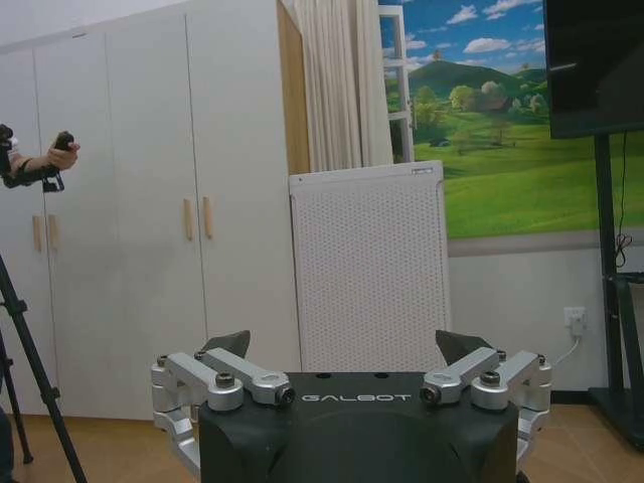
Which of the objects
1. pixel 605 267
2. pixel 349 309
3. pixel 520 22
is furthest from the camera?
pixel 520 22

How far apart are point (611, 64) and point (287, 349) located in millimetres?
1631

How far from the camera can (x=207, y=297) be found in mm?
1624

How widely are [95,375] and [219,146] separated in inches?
46.44

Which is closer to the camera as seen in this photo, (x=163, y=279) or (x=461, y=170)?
(x=163, y=279)

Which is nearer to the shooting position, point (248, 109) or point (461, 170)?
point (248, 109)

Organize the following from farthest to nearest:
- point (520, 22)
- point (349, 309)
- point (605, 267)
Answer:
point (520, 22) → point (605, 267) → point (349, 309)

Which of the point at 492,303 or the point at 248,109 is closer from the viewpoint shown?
the point at 248,109

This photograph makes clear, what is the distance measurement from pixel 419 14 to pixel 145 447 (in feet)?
7.465

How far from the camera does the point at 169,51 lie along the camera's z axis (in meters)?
1.615

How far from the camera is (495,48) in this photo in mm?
1775

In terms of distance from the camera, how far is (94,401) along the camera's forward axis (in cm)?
178.5

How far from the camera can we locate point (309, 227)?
146.4 centimetres

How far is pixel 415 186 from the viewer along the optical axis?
137.3 cm

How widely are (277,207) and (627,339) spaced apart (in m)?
1.410

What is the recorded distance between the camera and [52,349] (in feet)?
5.986

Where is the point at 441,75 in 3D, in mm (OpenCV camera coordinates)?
(547, -804, 1836)

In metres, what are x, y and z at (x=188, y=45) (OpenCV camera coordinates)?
(-0.549, -0.822, 1.592)

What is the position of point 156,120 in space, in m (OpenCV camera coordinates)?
(-0.698, -0.533, 1.639)

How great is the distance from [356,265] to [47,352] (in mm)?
1523

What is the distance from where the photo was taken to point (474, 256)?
6.057 ft

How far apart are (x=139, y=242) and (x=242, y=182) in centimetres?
53.4

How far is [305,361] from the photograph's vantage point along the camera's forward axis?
149.1cm
